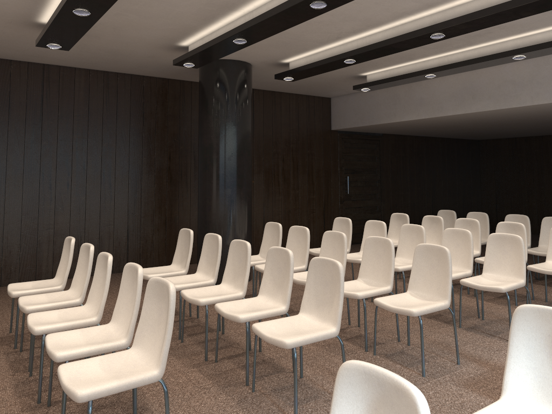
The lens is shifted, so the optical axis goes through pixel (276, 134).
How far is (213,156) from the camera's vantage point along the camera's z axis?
6.64m

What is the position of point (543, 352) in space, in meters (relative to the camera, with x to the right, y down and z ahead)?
(1.20, 0.98, 2.12)

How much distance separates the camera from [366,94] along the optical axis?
30.4ft

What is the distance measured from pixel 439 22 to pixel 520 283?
2.62 m

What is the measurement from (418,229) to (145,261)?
437 centimetres

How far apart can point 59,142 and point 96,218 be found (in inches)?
50.4

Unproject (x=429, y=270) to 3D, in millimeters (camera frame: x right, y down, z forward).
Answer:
(1317, 1176, 4059)

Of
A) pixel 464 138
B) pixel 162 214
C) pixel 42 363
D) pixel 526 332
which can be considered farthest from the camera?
pixel 464 138

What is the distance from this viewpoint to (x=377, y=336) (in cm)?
438

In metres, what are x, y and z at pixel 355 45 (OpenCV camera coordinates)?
(0.98, -1.10, 5.82)

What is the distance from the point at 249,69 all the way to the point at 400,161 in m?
5.68

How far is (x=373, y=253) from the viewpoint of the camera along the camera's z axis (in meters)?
4.62

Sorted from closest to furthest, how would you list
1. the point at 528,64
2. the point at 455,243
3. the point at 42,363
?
1. the point at 42,363
2. the point at 455,243
3. the point at 528,64

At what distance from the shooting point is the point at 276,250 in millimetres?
3964

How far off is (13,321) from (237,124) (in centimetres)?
352

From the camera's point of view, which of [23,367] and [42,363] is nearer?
[42,363]

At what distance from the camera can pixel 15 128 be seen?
21.9ft

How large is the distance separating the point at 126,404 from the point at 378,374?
235cm

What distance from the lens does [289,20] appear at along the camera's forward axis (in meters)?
4.37

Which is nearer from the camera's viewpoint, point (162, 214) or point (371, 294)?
point (371, 294)

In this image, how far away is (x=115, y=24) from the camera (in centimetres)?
519

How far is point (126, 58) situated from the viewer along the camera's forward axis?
21.9 ft

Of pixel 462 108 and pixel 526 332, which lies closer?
pixel 526 332
